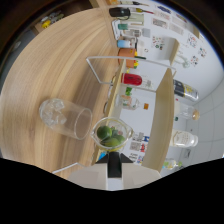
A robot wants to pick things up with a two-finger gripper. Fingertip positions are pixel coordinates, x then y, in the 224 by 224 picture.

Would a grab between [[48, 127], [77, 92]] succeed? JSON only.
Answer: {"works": false, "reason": "slips"}

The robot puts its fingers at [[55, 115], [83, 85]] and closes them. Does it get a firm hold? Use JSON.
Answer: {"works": false, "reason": "slips"}

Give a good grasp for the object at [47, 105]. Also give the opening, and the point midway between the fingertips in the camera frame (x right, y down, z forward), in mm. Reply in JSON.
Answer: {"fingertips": [[66, 140], [78, 100]], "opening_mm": 86, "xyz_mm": [-79, 16, 159]}

